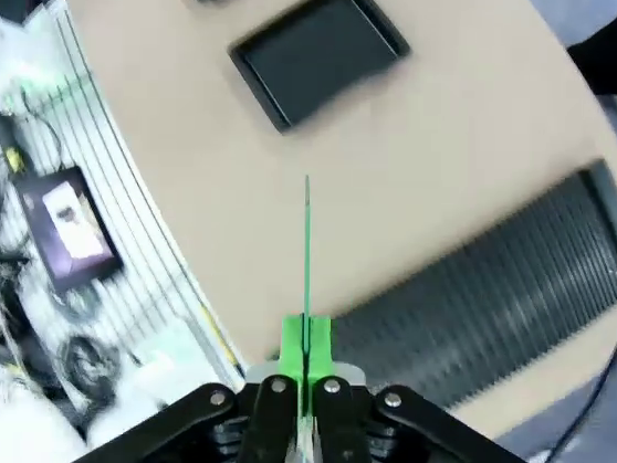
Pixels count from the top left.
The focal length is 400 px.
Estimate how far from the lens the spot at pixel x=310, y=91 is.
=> 48.0 cm
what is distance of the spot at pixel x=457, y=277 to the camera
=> 43.9 cm
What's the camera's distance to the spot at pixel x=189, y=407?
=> 9.4 cm
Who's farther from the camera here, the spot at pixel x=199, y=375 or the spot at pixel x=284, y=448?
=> The spot at pixel x=199, y=375
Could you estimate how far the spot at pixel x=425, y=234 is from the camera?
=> 46.5 cm
